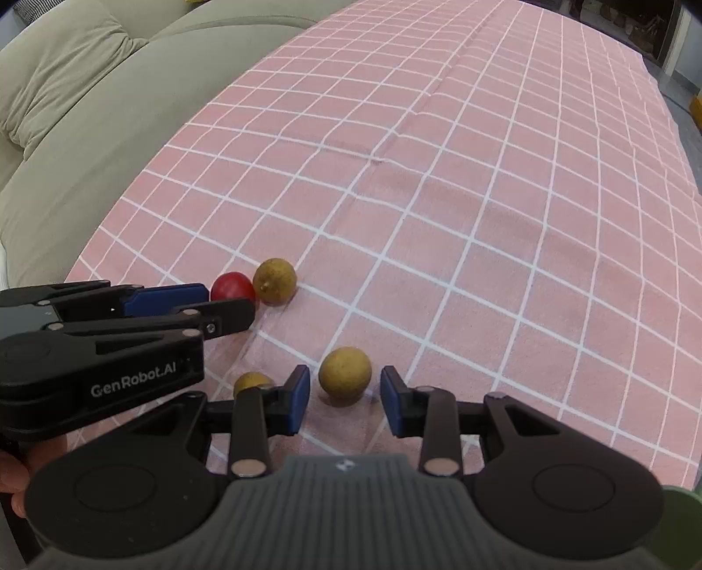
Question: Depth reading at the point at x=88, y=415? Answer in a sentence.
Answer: I'd estimate 7.0 cm.

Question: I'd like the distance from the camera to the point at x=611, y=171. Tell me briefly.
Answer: Approximately 21.5 cm.

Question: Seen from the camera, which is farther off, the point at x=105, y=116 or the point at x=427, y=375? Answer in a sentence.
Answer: The point at x=105, y=116 is further.

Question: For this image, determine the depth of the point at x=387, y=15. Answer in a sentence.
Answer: The point at x=387, y=15 sits about 39.4 cm away.

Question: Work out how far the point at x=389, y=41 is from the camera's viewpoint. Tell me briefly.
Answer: About 34.1 cm.

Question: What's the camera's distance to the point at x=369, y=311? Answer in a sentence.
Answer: The camera is 19.4 cm from the point at x=369, y=311.

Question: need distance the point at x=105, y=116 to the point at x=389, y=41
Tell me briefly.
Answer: 46.7 cm

